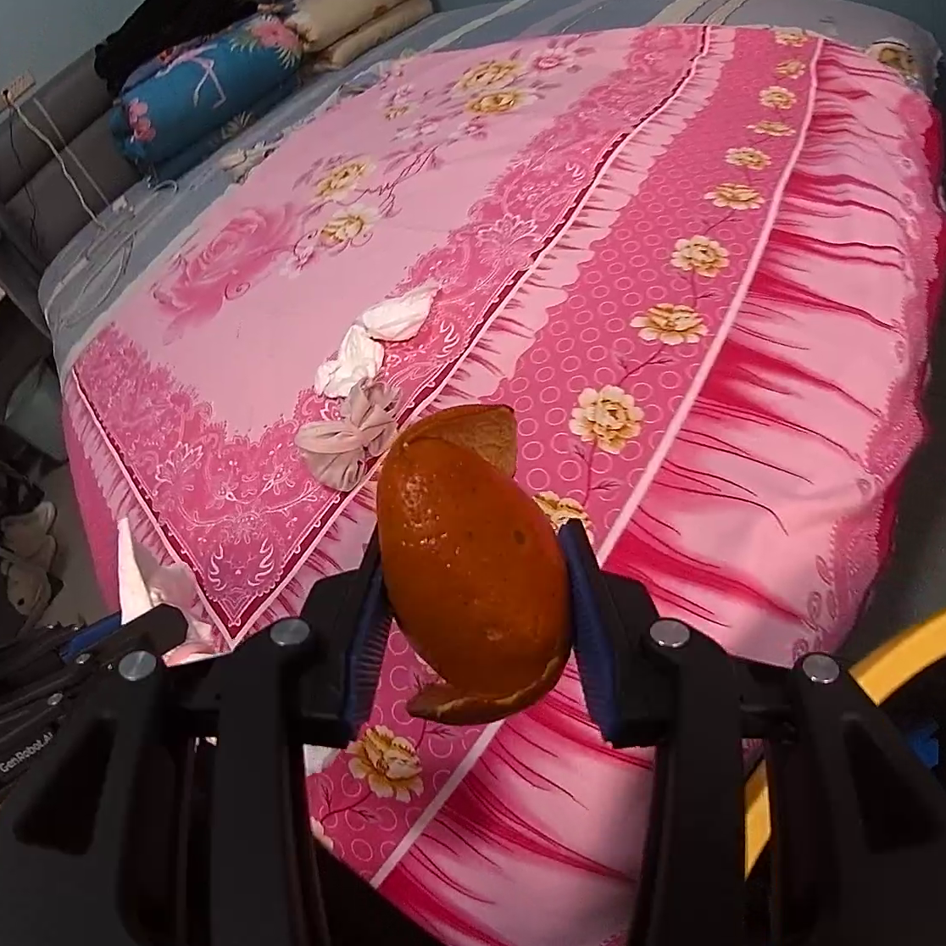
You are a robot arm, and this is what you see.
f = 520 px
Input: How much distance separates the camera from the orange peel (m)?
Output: 0.094
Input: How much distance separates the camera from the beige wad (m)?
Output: 0.362
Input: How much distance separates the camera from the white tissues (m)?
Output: 0.450
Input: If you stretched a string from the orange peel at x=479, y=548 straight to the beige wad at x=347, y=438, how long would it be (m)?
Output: 0.284
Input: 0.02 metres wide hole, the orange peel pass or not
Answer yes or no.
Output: no
